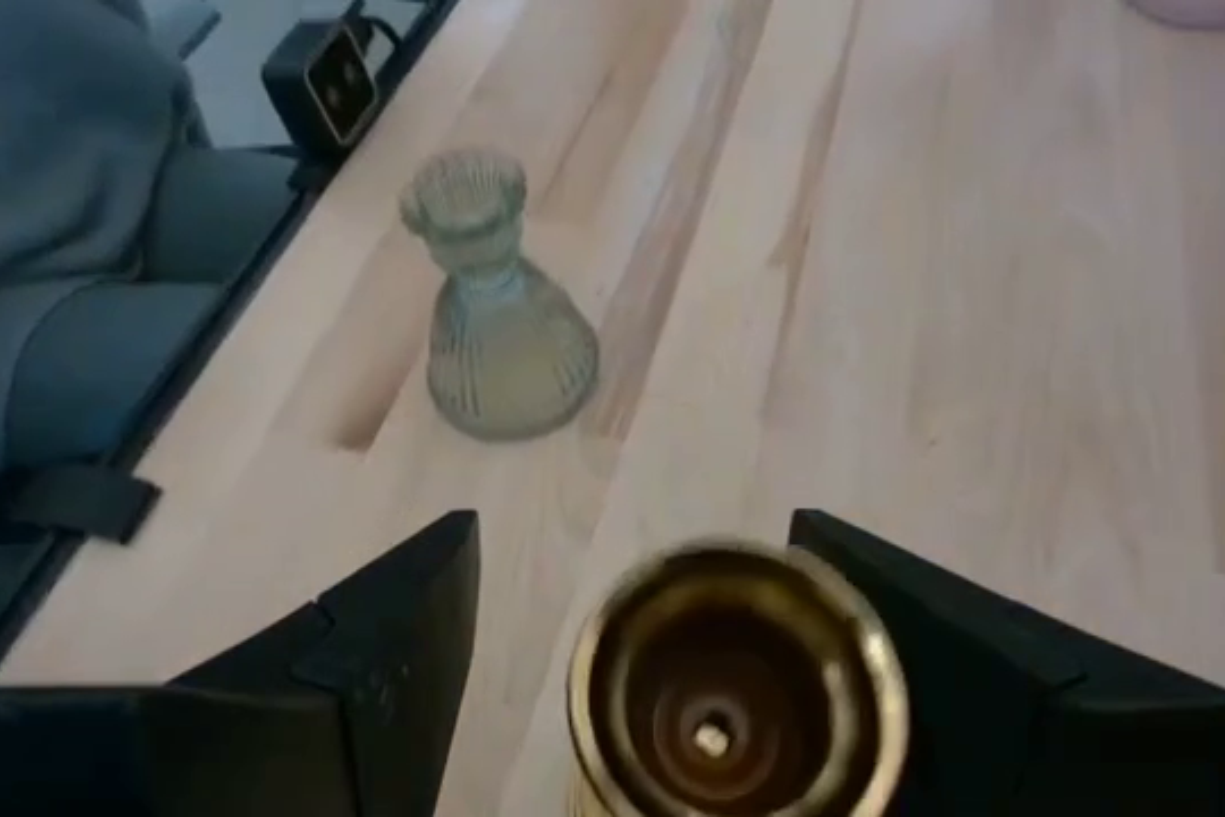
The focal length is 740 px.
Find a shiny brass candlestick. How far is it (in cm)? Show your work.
Location: (733, 684)
Edge pixels: (570, 678), (901, 678)
Size in the image = 901 − 570 = 331 px
True size ≈ 3.4 cm
Distance = focal length × true size / size in the image = 740 × 3.4 / 331 = 7.6 cm
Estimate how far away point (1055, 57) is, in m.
0.35
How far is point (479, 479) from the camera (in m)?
0.27
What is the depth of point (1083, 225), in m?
0.30
